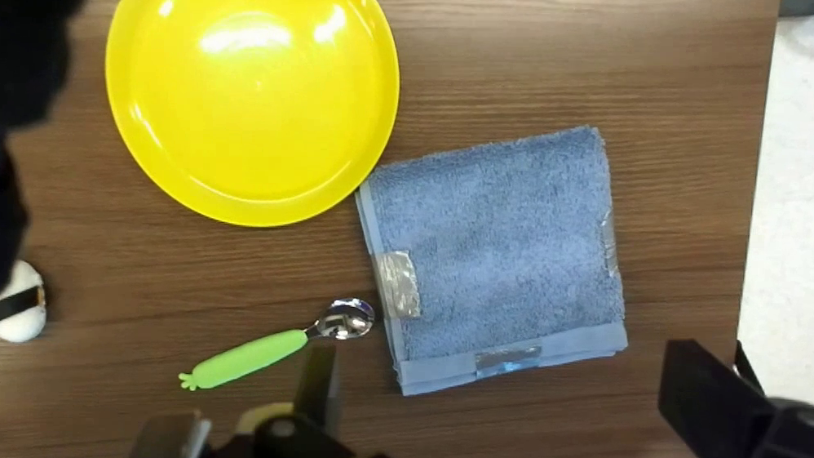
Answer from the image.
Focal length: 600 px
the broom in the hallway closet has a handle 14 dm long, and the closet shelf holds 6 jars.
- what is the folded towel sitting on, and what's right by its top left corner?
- the towel is on the wooden table, with the yellow plate right by its top left corner.
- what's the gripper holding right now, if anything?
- nothing that i can see
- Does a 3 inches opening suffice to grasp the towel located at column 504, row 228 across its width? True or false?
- false
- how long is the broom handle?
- the broom handle is 14 dm long.
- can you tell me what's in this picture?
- a wooden table seen from above with a yellow plate, a folded blue-grey towel with bits of tape on it, a spoon with a green handle, and a white rounded thing with a black stripe at the left edge.
